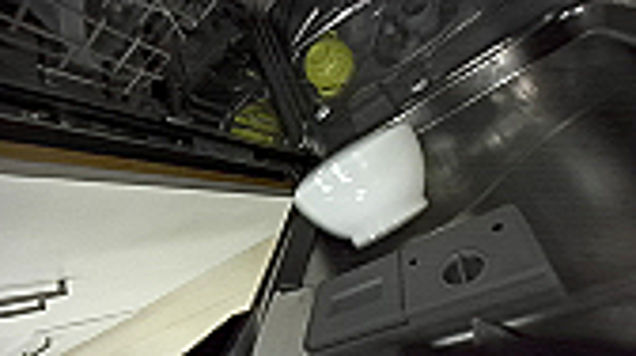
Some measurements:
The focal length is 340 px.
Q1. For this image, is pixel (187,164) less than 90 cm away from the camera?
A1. Yes

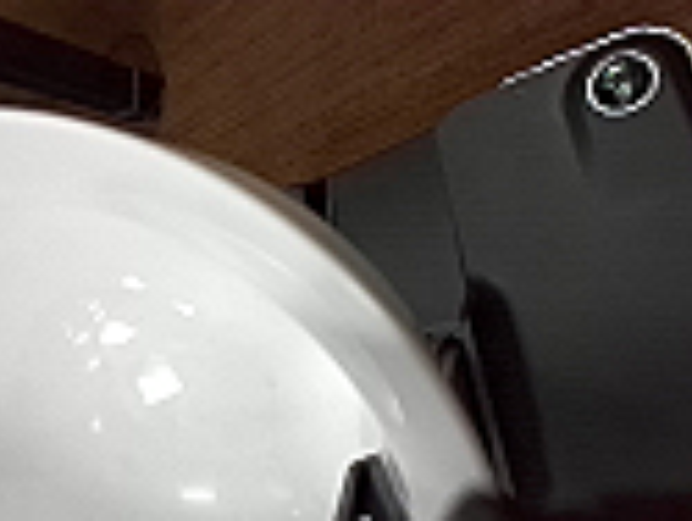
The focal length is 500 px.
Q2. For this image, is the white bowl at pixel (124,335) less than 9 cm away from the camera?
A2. No

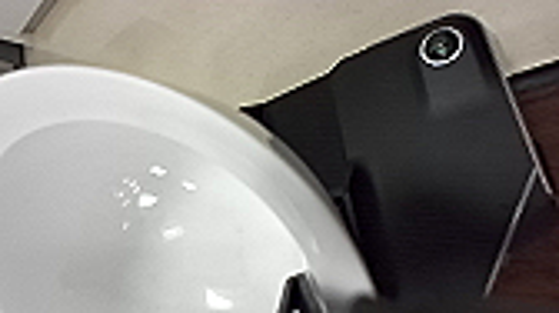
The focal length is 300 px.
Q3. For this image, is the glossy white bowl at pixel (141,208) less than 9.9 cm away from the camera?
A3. No

